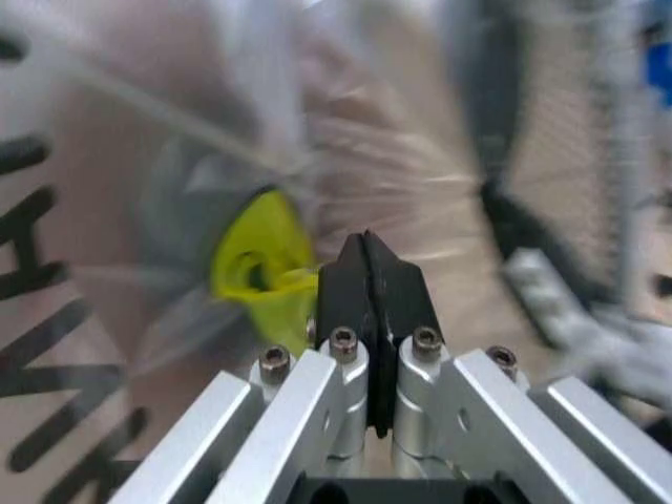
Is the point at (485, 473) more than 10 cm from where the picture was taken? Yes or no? No.
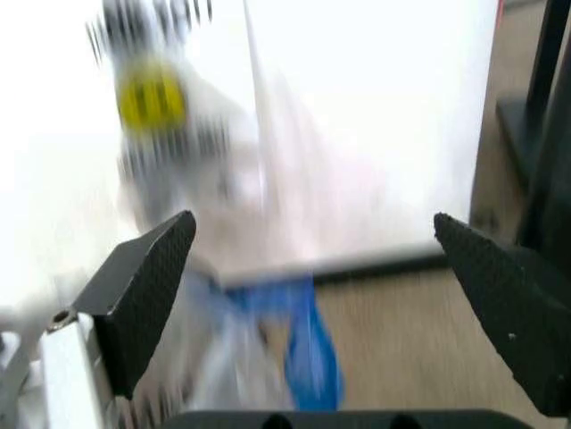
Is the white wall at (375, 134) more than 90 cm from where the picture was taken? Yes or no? No.
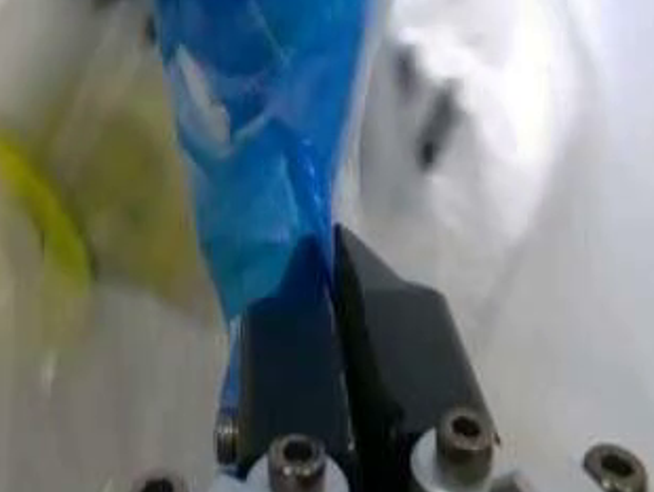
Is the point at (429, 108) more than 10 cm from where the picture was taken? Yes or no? Yes.
